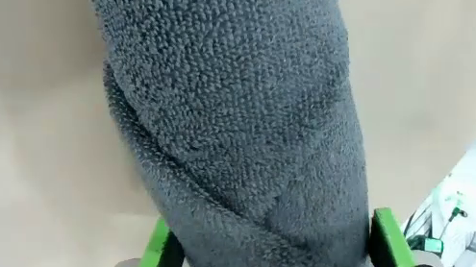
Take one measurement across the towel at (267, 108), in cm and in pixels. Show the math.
Physical size ≈ 7.5 cm
Opposite edges: (122, 134), (351, 94)
Size in pixels = √((351 - 122)² + (134 - 94)²) = 232 px
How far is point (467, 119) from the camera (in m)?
0.35
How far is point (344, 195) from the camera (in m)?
0.12
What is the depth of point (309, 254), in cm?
11.7
